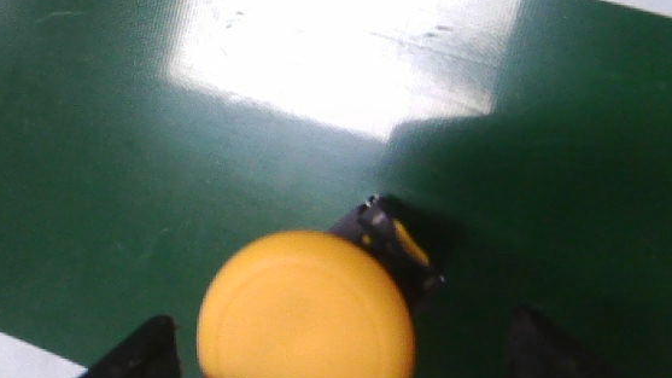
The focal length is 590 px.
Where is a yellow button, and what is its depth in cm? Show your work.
Location: (304, 333)
Edge pixels: (198, 344), (413, 344)
Apparent span = 413 − 198 = 215 px
Actual span ≈ 3.7 cm
Depth = focal length × actual span / apparent span = 590 × 3.7 / 215 = 10.2 cm
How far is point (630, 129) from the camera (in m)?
0.157
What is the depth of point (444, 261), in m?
0.168
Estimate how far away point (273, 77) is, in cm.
17.4
